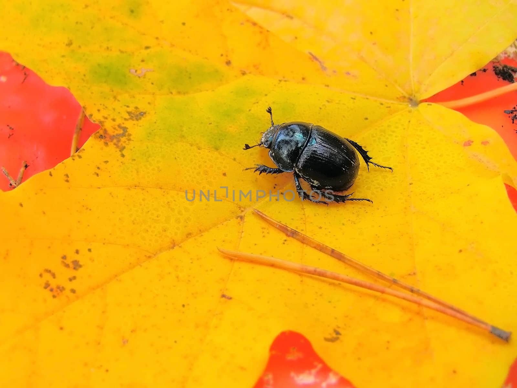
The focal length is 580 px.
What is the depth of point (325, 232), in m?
0.082
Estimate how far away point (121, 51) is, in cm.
8.6
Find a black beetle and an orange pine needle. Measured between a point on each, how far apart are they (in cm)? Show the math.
Black beetle: at (314, 158), depth ≈ 9.6 cm
Orange pine needle: at (360, 284), depth ≈ 7.7 cm
Difference across the image ≈ 1.9 cm
Depth difference = 9.6 - 7.7 = 1.9 cm
Distance = √(difference across the image² + depth difference²) = √(1.9² + 1.9²) = 2.7 cm
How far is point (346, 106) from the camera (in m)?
0.091
